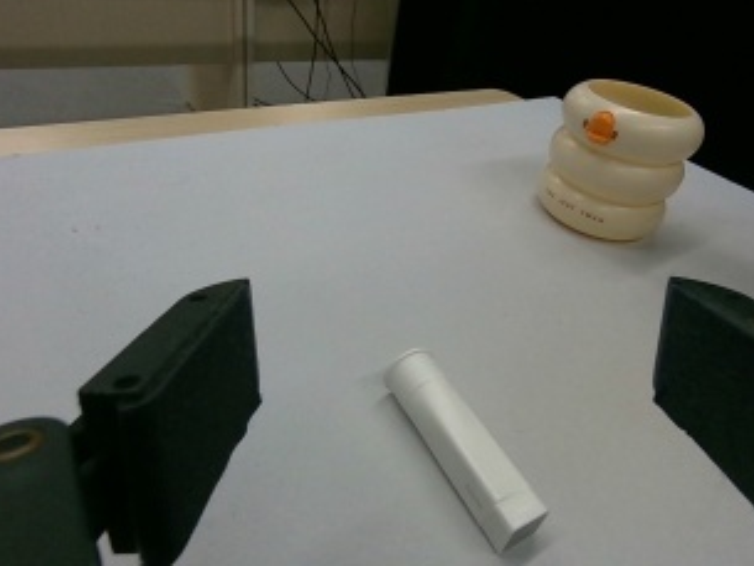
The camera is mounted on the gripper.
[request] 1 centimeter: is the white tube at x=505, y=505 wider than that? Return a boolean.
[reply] True
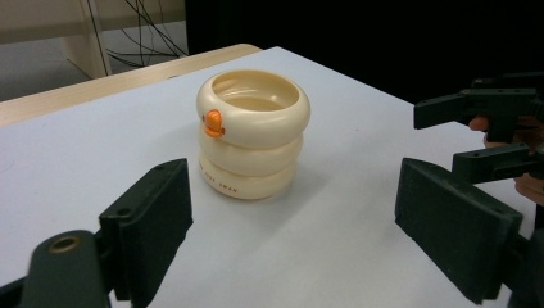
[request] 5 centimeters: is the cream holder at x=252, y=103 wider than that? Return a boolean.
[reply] True
